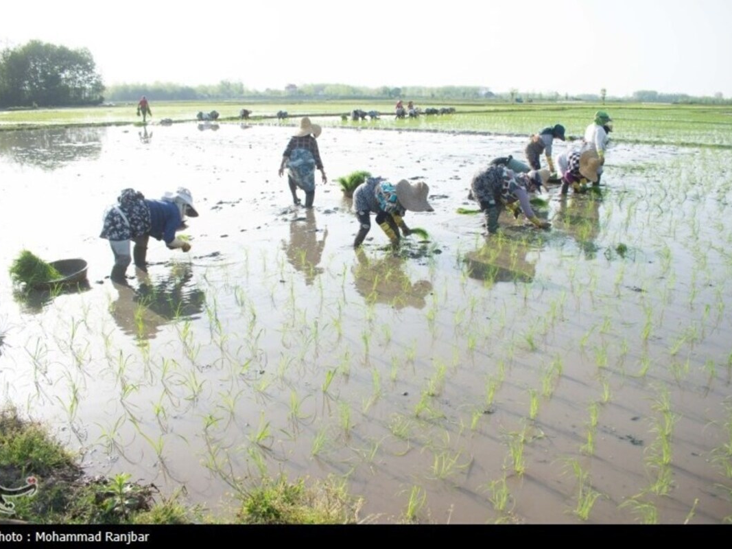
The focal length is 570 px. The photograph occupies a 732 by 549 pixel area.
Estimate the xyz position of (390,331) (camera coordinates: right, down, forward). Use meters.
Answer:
(0.17, 0.40, 3.94)

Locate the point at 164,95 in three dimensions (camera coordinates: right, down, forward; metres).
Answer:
(-27.56, -24.52, 77.76)

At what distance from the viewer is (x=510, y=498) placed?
90.6 inches

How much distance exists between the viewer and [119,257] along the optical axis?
16.7ft

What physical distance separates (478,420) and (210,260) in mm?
3593

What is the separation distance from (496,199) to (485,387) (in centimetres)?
356

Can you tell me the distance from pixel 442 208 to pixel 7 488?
6.19 meters

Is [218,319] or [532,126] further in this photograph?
[532,126]

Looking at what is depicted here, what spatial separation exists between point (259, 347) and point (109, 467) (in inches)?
51.9

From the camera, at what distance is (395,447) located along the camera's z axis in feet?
8.65

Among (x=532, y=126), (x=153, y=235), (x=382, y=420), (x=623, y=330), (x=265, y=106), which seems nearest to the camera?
(x=382, y=420)

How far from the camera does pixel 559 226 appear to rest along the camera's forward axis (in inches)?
265

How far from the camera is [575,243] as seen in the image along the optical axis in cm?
601

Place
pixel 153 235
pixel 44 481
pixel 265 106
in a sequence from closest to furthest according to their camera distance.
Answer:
pixel 44 481
pixel 153 235
pixel 265 106

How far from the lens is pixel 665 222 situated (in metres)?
6.72

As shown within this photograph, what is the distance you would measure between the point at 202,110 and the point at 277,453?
39796 millimetres

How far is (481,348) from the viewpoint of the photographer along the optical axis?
11.9ft

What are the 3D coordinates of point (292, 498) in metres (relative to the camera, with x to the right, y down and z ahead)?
(-0.29, 0.89, 2.26)

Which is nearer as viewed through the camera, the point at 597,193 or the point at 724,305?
the point at 724,305

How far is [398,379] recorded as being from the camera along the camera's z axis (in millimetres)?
3256

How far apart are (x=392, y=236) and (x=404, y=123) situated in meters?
19.7

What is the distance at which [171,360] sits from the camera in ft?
11.6

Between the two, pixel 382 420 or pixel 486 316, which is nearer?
pixel 382 420
